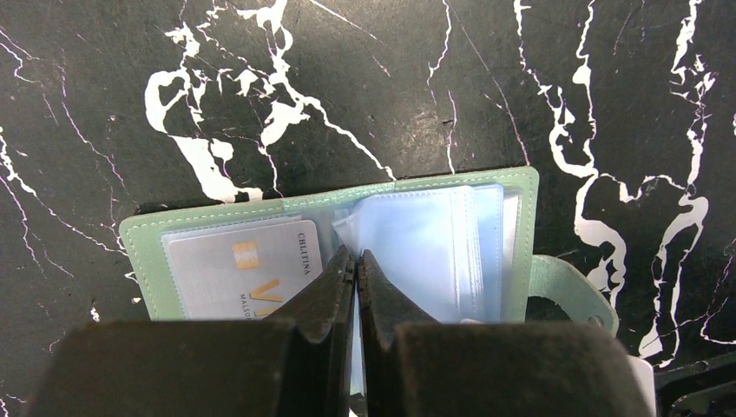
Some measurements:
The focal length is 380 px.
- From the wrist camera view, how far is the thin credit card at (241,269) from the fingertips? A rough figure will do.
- 4 centimetres, roughly.
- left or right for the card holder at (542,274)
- right
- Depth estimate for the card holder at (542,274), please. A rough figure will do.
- Its depth is about 17 centimetres.
